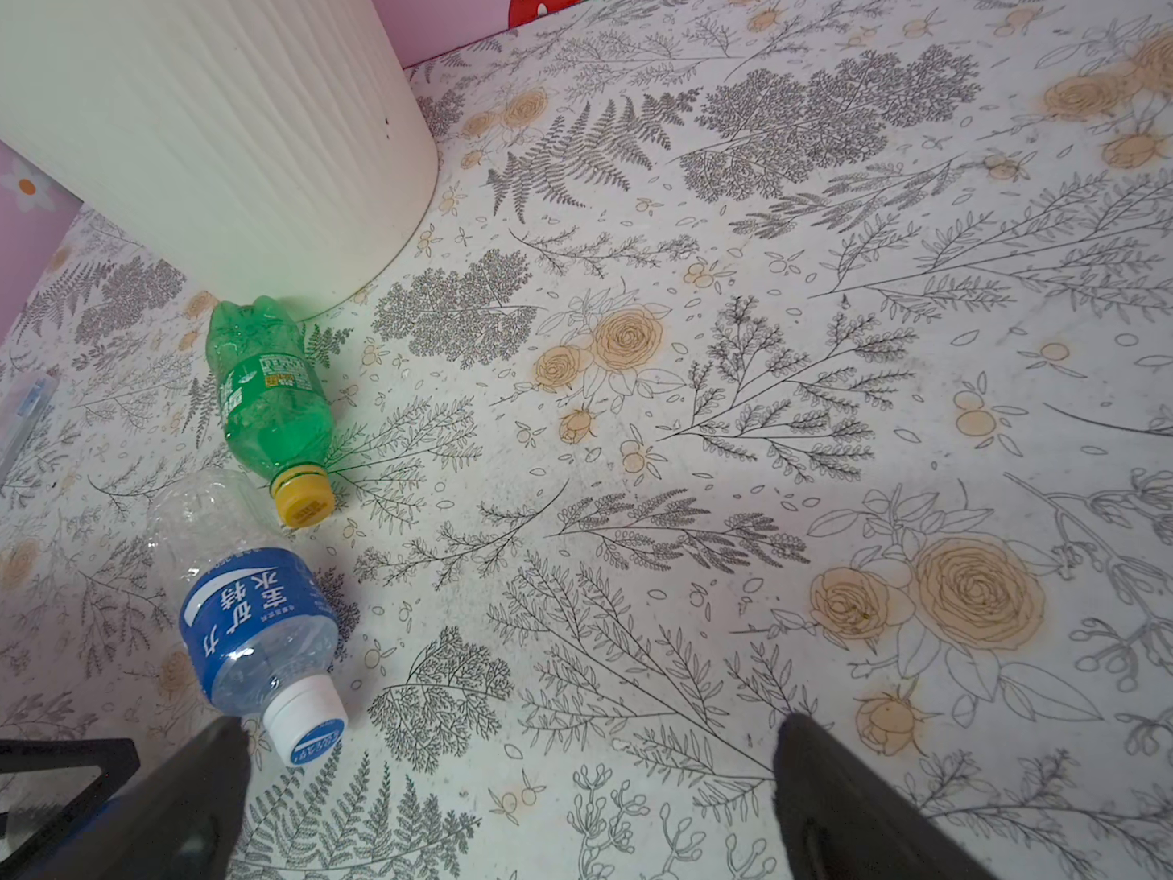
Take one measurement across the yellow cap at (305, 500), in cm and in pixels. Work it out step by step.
Physical size: about 3.2 cm
Edges: (294, 467), (313, 524)
Apparent size = sqrt((313 - 294)^2 + (524 - 467)^2) = 60 px
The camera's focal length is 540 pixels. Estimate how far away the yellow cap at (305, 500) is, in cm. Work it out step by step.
Depth = focal length * physical size / apparent size = 540 * 3.2 / 60 = 28.8 cm
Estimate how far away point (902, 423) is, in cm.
23.1
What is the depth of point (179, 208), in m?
0.324
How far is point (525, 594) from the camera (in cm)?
26.3
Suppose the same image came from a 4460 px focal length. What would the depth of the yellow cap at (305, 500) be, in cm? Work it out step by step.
Depth = focal length * physical size / apparent size = 4460 * 3.2 / 60 = 237.9 cm
